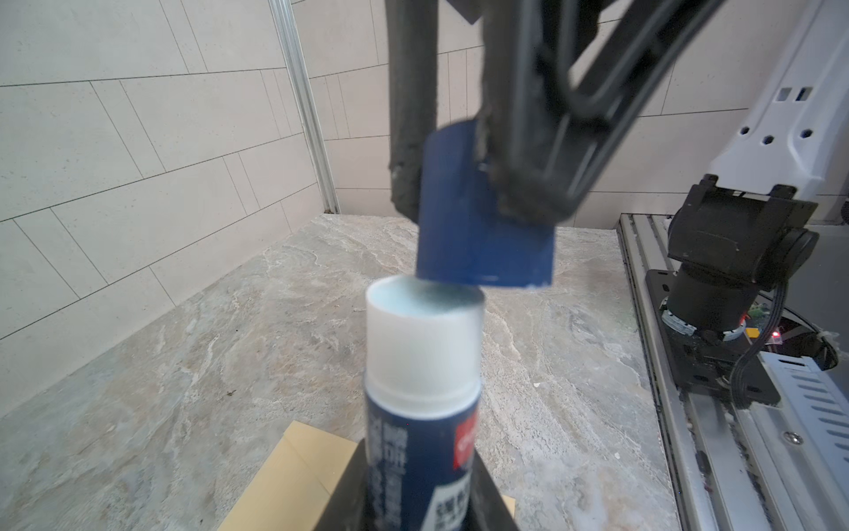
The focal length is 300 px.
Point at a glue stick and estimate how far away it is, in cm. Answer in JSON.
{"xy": [422, 316], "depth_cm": 5.1}
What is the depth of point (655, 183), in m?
0.549
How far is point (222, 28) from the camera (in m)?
0.578
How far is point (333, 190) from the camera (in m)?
0.863
